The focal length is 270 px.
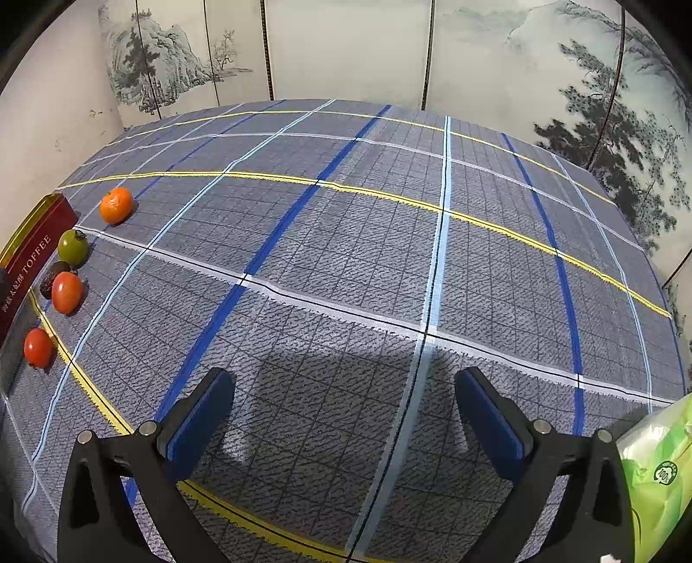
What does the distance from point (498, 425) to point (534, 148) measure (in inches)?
18.69

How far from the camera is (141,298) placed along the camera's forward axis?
13.8 cm

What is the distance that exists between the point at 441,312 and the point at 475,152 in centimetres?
25.2

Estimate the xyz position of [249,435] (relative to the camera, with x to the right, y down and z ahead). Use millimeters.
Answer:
(-40, 59, 95)

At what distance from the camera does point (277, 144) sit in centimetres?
26.1

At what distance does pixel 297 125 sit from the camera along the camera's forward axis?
0.300 meters

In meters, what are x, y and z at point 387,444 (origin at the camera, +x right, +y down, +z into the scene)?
(0.018, 0.061, 0.094)

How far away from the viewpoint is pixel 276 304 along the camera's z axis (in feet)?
0.442

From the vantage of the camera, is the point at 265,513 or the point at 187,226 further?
the point at 187,226

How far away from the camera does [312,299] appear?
0.448 ft

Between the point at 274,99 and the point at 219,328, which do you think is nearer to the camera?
the point at 219,328

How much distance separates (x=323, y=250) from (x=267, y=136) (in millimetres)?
229

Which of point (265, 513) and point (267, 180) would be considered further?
point (267, 180)

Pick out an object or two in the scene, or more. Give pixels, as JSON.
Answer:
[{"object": "green plastic bag", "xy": [662, 468]}, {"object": "tin", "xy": [33, 256]}, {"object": "painted folding screen", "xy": [346, 48]}]

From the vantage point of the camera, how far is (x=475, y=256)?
15.5cm

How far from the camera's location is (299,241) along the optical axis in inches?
6.39

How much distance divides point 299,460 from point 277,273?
98 millimetres

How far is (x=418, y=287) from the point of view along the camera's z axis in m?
0.141
